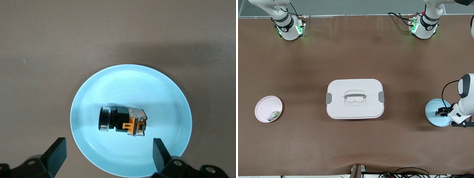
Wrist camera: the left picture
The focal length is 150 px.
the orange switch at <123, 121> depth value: 204 mm.
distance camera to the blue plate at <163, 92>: 216 mm.
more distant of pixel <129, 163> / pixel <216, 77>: Pixel <129, 163>.
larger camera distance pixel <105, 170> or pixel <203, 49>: Pixel <105, 170>.
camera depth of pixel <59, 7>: 220 mm.
